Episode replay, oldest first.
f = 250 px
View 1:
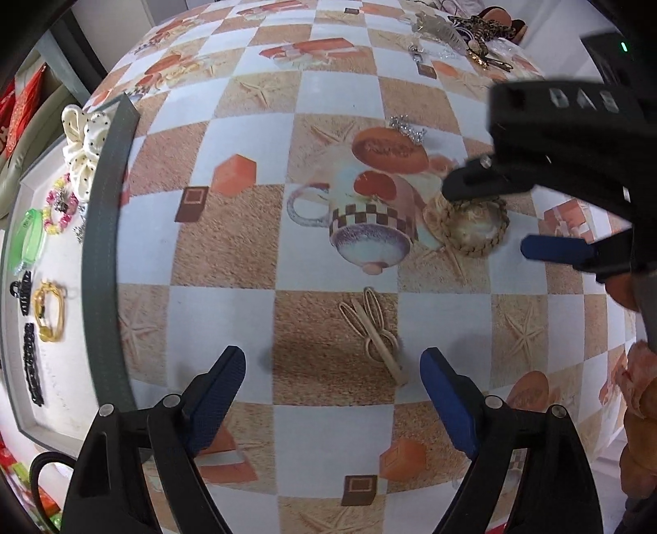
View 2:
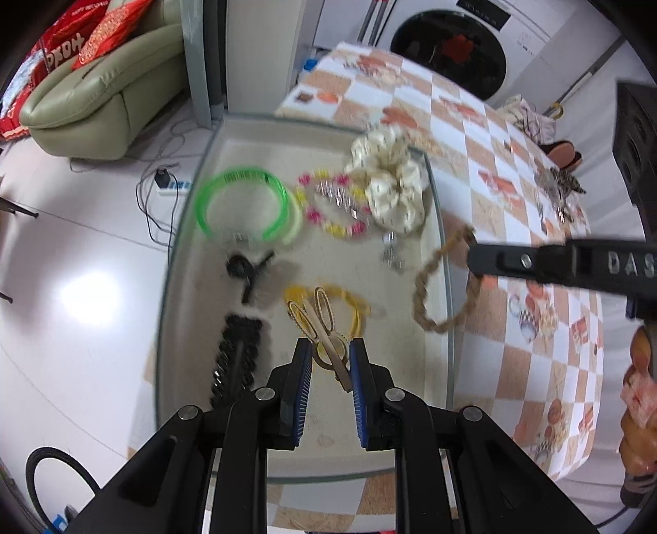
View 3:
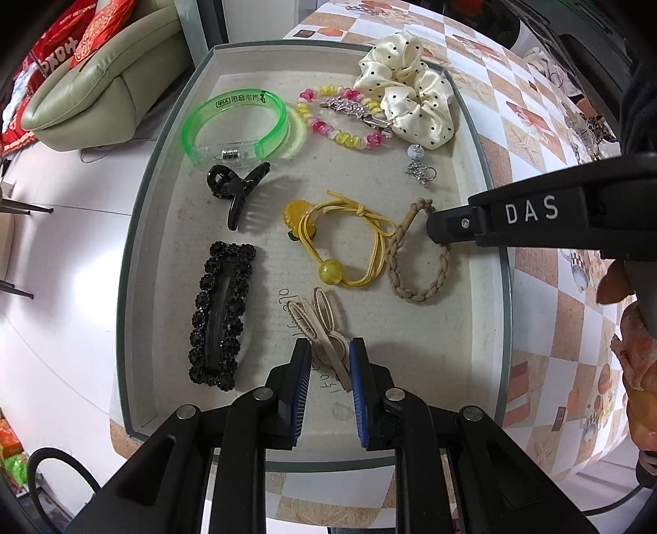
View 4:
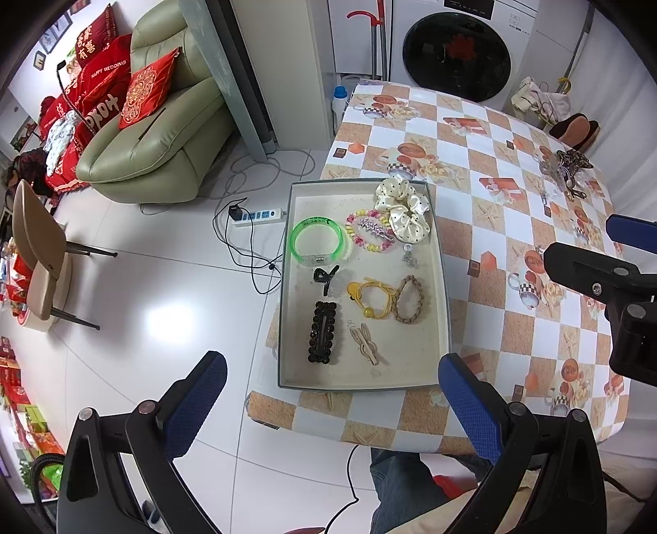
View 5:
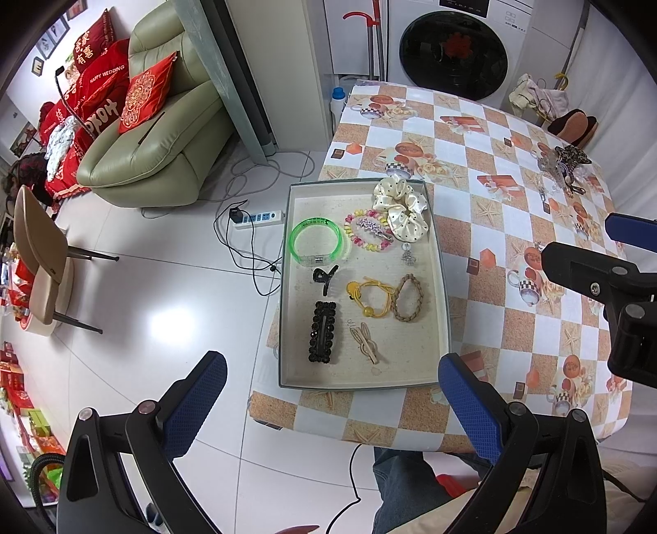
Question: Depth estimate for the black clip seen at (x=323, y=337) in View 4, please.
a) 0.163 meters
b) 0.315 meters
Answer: b)

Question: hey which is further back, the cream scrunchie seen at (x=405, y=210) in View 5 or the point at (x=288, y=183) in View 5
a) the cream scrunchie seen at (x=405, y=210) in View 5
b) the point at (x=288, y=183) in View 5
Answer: b)

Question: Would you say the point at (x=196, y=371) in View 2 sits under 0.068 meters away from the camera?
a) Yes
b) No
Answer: b)

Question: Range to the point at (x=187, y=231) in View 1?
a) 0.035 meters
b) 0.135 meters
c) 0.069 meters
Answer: b)

